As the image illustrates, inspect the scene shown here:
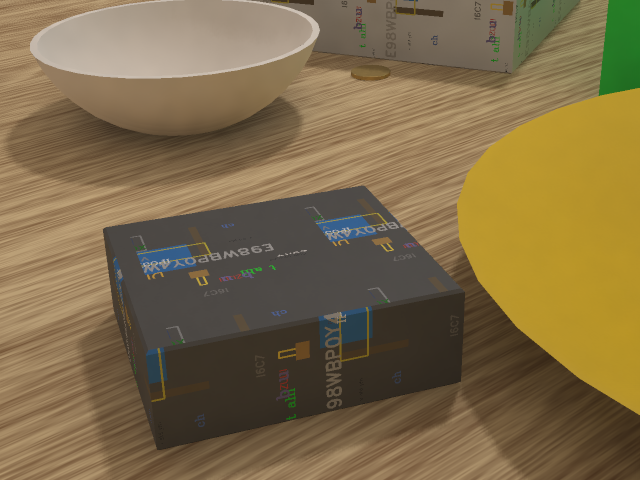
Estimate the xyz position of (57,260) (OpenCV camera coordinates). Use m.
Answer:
(-0.085, 0.007, 0.330)

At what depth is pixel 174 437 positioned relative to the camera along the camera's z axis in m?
0.242

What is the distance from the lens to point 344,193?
0.995ft

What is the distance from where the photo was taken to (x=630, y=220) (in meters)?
0.331

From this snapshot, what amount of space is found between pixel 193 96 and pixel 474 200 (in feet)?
0.439

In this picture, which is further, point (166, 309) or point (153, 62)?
point (153, 62)

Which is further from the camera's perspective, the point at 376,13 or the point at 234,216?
the point at 376,13

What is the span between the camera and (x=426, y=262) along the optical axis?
0.865 feet

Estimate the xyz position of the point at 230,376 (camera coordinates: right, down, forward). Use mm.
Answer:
(-21, 32, 239)

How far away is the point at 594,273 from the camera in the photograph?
296 mm

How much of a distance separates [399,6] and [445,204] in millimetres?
171

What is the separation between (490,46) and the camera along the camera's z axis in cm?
48.7

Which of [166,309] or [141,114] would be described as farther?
[141,114]

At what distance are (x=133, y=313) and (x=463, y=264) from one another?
11.8 centimetres

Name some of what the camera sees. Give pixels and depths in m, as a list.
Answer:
- box [279,313]: 0.243 m
- bowl [176,51]: 0.485 m

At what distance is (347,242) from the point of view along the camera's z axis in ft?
0.902

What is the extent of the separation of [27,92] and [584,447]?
1.102ft

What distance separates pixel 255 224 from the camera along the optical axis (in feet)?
0.938
